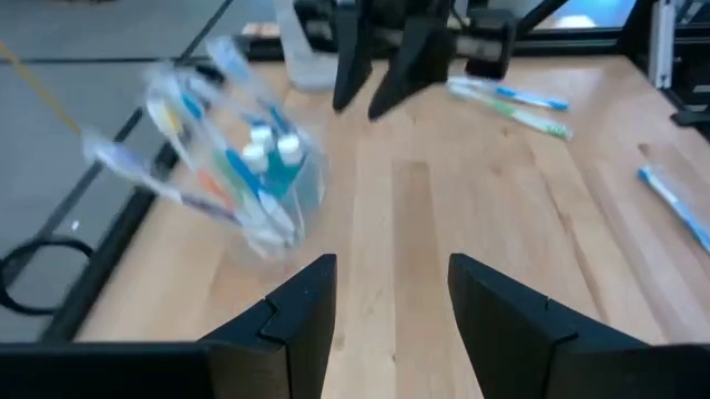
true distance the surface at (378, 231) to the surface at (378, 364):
14.4 cm.
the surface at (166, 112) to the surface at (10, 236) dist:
186.9 cm.
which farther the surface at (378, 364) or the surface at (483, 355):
The surface at (378, 364).
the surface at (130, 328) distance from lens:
34.2 cm.
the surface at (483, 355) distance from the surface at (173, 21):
367.4 cm.
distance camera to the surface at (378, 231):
40.5 cm.
